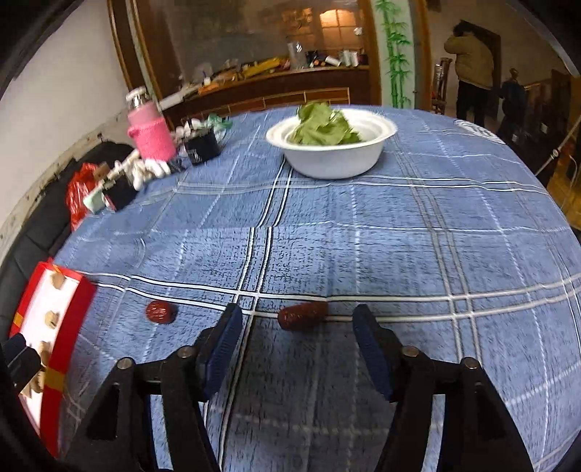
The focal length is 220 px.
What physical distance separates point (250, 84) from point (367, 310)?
113.1cm

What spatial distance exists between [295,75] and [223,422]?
1.13m

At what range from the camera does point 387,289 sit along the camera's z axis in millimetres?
143

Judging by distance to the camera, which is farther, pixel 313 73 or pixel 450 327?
pixel 313 73

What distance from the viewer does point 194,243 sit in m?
0.20

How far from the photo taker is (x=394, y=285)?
0.471 feet

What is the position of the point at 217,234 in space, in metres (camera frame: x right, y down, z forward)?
(-0.074, -0.015, 0.200)

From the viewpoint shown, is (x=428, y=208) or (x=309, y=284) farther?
(x=428, y=208)

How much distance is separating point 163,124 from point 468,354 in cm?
56.7

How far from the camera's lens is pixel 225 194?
25.2 cm

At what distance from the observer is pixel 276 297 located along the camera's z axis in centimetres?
15.4

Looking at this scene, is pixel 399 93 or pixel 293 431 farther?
pixel 399 93

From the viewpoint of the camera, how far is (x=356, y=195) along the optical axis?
215mm

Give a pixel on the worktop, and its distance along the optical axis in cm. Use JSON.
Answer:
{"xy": [399, 236], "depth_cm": 17.0}

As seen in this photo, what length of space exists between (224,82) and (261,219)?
112.7 cm

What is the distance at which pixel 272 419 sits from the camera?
0.323 feet

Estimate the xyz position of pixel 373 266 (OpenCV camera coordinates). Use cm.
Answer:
(5.6, 1.2, 15.8)

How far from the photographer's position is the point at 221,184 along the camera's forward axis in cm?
26.8

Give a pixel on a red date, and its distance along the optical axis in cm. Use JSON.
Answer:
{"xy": [302, 315], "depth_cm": 13.0}
